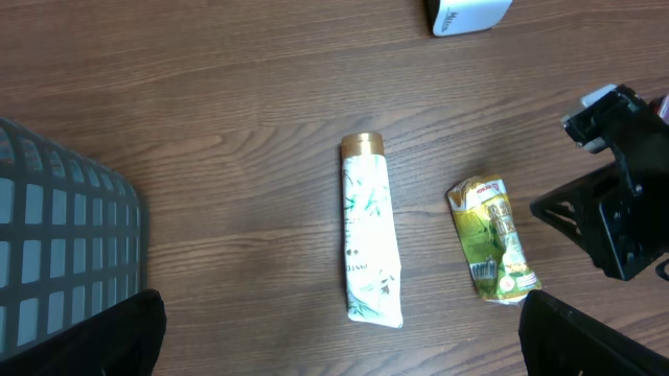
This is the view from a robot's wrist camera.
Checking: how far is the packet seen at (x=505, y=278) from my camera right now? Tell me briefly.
Depth: 347 millimeters.
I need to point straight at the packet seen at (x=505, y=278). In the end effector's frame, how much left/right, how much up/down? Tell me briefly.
Move the gripper 174 millimeters right and 163 millimeters down.
